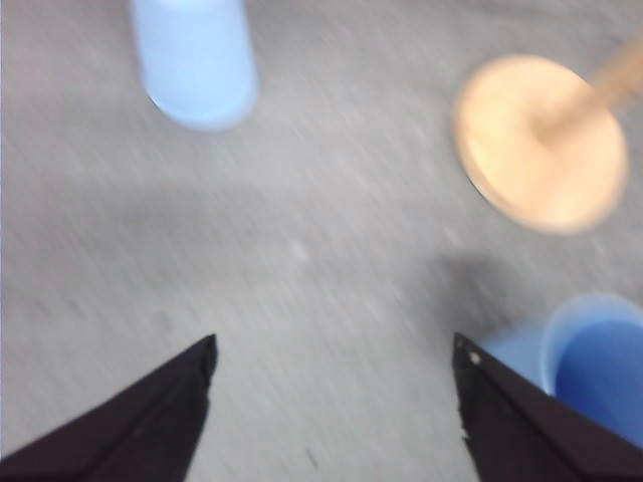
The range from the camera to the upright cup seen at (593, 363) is 300 millimetres.
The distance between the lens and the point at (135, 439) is 83 millimetres.
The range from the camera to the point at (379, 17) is 408 millimetres.
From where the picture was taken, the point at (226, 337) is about 319 millimetres away.
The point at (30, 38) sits 348 millimetres from the camera.
